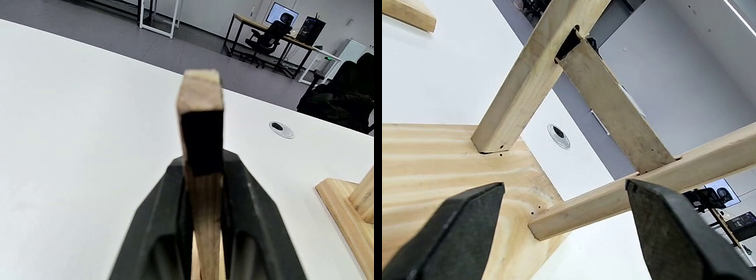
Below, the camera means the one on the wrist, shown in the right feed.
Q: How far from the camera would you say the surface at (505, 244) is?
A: about 135 millimetres
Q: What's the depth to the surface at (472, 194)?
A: about 74 millimetres
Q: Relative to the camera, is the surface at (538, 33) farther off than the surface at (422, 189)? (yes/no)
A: yes
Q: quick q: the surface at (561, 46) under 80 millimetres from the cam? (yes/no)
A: no
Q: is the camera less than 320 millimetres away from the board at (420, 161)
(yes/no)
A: yes
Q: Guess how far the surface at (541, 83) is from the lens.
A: about 162 millimetres
